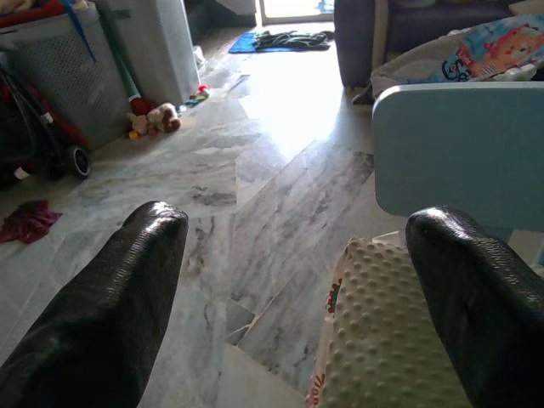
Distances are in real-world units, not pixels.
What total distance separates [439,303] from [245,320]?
0.914 meters

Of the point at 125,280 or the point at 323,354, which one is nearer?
the point at 125,280

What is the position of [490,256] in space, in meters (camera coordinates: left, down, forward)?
(-0.043, 0.010, 0.069)

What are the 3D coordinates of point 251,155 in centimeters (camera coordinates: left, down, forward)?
(10.7, -20.7, 148.0)

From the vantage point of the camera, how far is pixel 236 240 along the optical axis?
1148mm

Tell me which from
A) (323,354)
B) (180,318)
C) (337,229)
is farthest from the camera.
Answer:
(337,229)

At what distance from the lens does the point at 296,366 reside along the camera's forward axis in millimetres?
846

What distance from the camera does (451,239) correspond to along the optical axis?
0.259ft

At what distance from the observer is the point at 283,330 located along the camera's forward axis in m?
0.913

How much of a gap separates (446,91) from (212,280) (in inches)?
32.45

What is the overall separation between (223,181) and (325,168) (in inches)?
15.87

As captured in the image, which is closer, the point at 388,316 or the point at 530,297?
the point at 530,297

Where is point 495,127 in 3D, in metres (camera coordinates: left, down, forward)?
(-0.268, -0.093, 0.423)

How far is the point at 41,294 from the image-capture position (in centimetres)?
107.4

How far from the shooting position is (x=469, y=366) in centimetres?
7.4

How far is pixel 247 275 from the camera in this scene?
104.3 centimetres

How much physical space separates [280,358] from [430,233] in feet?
2.833

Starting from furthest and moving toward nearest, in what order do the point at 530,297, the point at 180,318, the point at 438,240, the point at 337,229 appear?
the point at 337,229 → the point at 180,318 → the point at 438,240 → the point at 530,297

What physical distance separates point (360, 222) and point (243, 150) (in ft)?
2.056

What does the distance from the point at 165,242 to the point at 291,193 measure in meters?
1.201

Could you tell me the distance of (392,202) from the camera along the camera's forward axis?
1.697 feet

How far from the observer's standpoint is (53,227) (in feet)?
4.244
